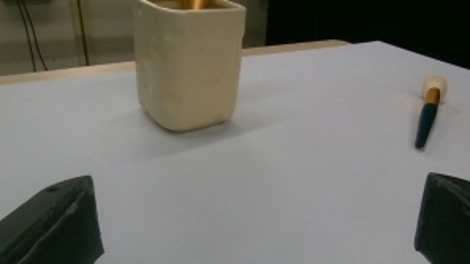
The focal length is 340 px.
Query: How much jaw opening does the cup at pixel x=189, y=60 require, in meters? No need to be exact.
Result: 0.10 m.
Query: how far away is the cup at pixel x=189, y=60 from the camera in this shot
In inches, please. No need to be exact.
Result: 11 in.
